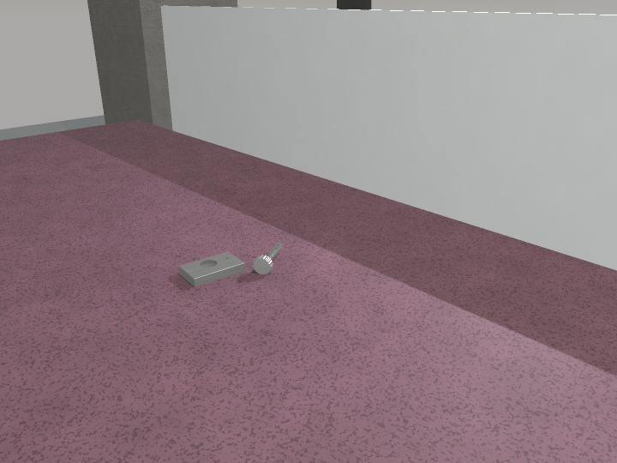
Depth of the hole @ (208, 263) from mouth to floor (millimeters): 5
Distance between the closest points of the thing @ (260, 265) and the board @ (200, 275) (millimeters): 13
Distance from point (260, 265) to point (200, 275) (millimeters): 76
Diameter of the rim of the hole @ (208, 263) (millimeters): 22
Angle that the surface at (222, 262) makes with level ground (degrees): 0
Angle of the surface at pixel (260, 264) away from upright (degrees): 1
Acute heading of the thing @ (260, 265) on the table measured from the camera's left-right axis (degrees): 73
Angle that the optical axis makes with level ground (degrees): 23
